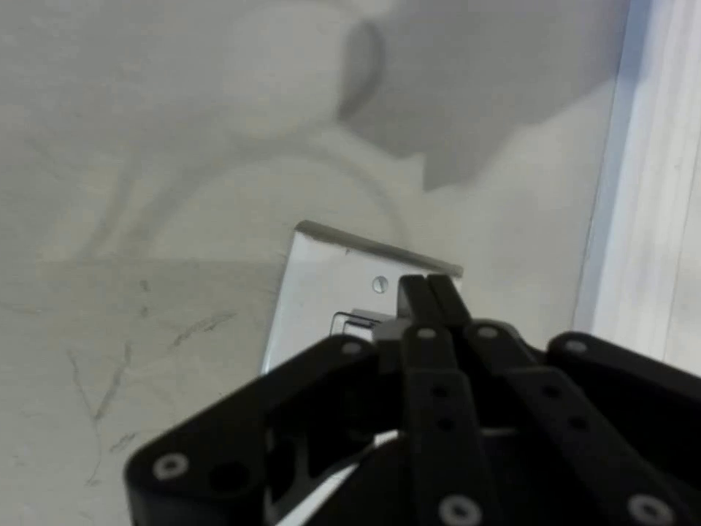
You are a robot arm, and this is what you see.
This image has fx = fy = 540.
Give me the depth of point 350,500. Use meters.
0.082 m

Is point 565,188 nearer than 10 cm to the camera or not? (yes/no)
no

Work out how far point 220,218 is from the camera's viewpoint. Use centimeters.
20.8 cm

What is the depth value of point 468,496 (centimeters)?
7.2 cm

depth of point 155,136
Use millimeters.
200 mm

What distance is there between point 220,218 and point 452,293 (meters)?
0.100 m

